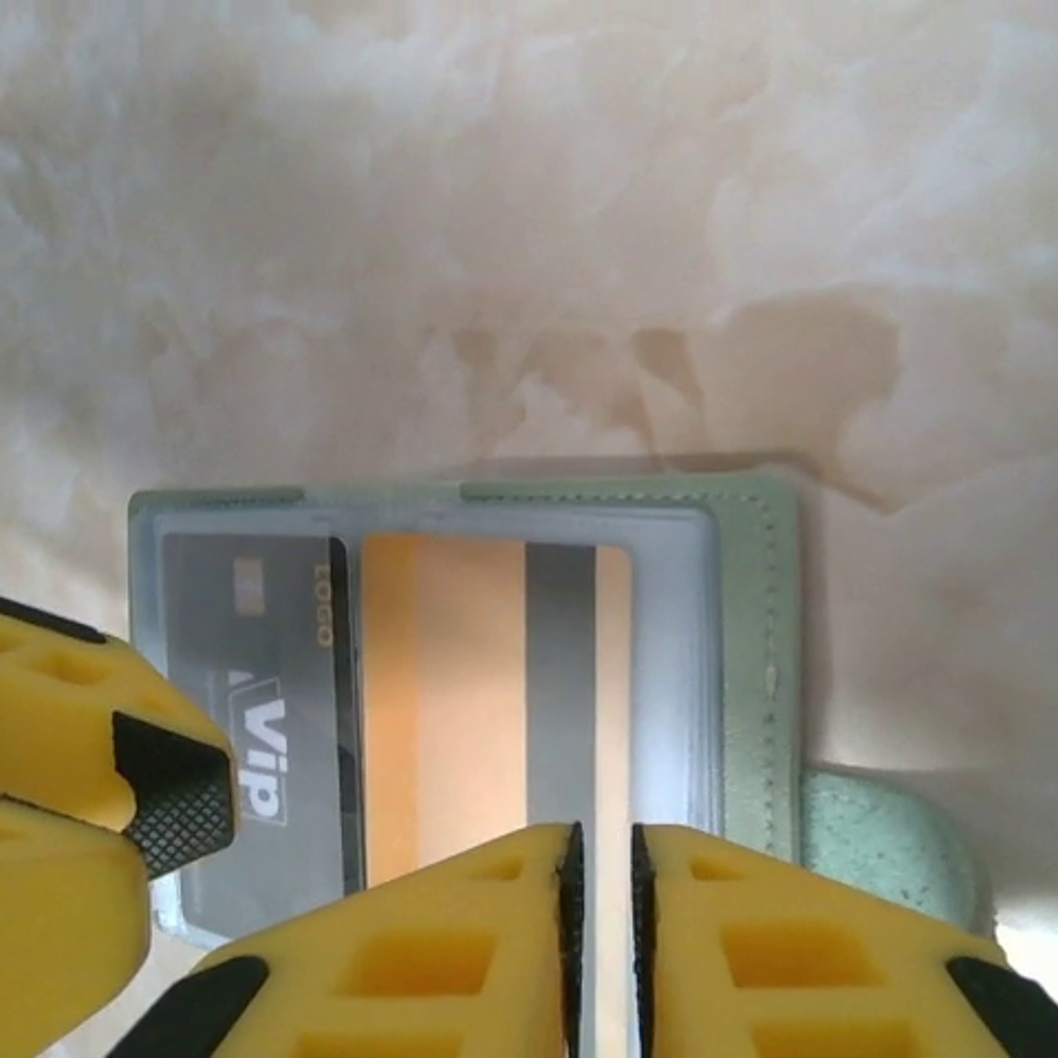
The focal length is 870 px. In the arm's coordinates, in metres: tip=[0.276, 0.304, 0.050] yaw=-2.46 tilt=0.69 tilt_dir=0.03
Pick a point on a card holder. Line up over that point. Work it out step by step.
Card holder: at (759, 640)
Going straight down, the gripper lands at: (755, 769)
Gap right in the image ≈ 0.000 m
Gap up in the image ≈ 0.019 m
Image right, in the arm's axes = (cos(yaw), sin(yaw)) = (cos(-2.46), sin(-2.46)) = (-0.777, -0.630)
Image up, in the arm's axes = (-sin(yaw), cos(yaw)) = (0.630, -0.777)
Move = gap right × image right + gap up × image up = 0.000 × (-0.777, -0.630) + 0.019 × (0.630, -0.777) = (0.012, -0.015) m
Target = tip + move = (0.276, 0.304) + (0.012, -0.015) = (0.288, 0.289) m
Distance to move = √(0.012² + (-0.015)²) = 0.019 m
Lined up before the move (within 0.02 m)? 0.019 < 0.02, so yes
